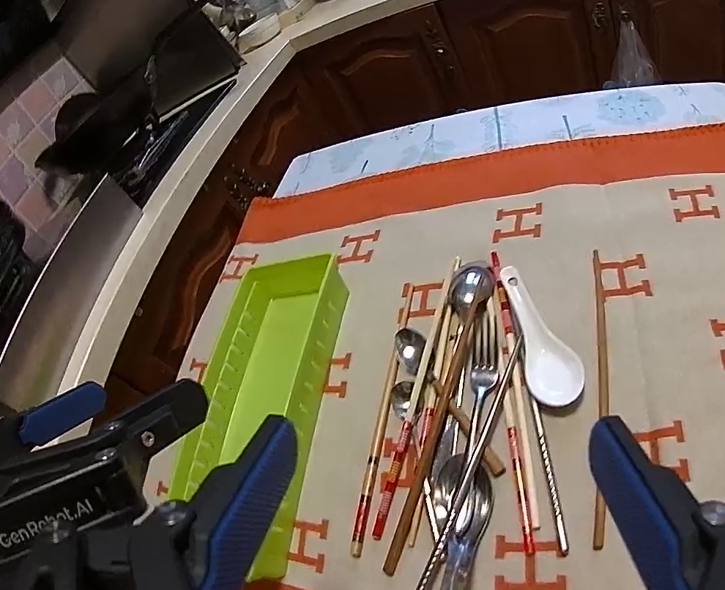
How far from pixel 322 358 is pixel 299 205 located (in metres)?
0.266

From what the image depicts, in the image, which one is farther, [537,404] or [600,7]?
[600,7]

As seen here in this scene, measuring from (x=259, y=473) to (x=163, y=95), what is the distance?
115.4cm

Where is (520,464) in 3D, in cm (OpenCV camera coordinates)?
(10.2, 11.4, 27.1)

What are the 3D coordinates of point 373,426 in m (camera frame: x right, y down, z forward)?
(0.007, 0.105, 0.349)

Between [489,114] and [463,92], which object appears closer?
[489,114]

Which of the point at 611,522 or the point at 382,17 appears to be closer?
the point at 611,522

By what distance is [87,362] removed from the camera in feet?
1.531

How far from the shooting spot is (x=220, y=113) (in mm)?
760

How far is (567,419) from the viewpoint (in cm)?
27.7

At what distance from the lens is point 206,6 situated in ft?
3.252

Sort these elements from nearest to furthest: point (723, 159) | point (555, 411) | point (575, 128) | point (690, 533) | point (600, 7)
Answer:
point (690, 533), point (555, 411), point (723, 159), point (575, 128), point (600, 7)

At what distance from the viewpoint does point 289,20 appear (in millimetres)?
1036

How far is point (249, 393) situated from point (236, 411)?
2.3 centimetres

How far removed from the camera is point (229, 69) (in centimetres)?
91.6

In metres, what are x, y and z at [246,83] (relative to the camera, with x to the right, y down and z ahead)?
(-0.250, -0.422, 0.817)

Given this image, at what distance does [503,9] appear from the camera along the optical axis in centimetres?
77.4

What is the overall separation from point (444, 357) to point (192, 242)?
0.480m

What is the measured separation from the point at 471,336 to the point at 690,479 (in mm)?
201

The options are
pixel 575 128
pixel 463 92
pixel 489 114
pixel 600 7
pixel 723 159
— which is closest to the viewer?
pixel 723 159

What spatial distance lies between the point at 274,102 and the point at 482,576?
91.8 cm

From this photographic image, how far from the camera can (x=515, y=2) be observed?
75.6 centimetres

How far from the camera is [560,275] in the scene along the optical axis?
1.142ft
